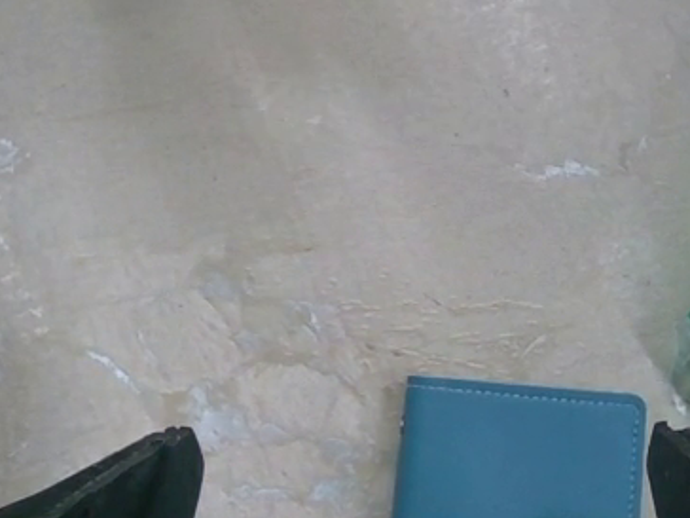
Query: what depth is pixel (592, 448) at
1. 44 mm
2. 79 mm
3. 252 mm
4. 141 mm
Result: 3
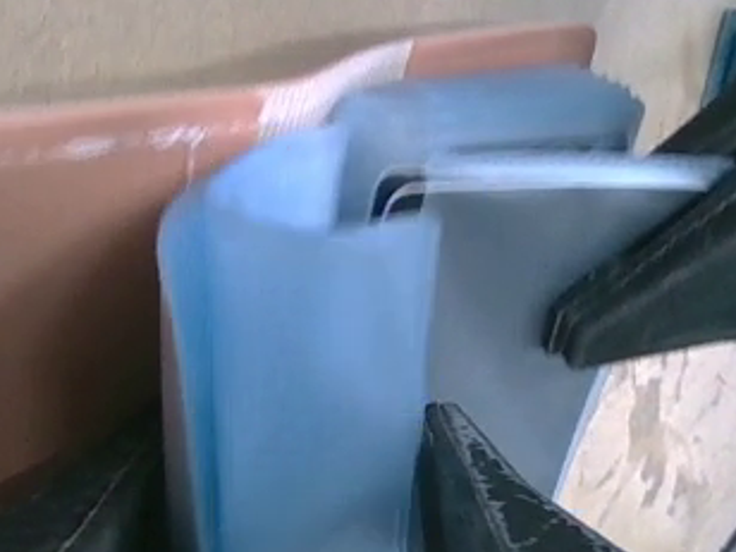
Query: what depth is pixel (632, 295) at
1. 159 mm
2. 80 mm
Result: 1
